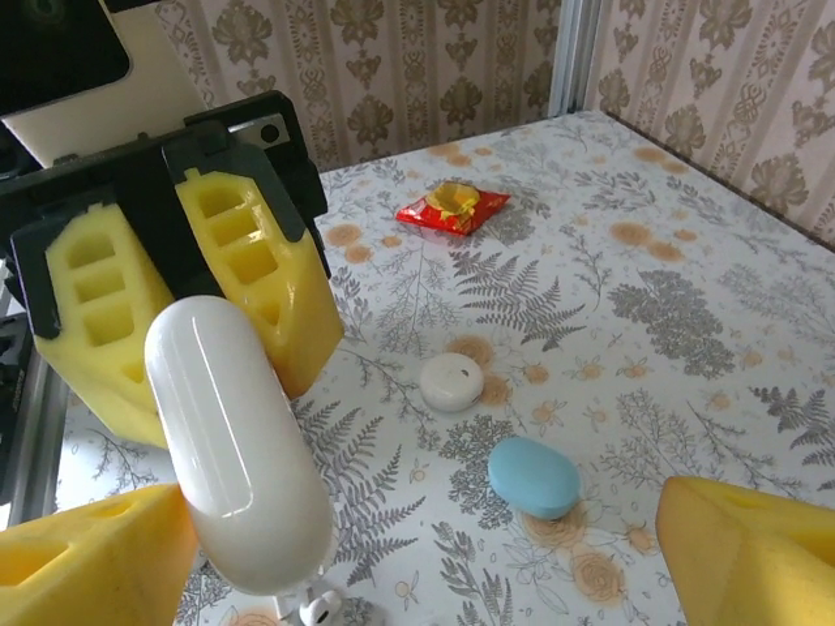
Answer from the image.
Which is closer to the gripper's jaws: the blue case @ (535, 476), or the round disc? -> The blue case
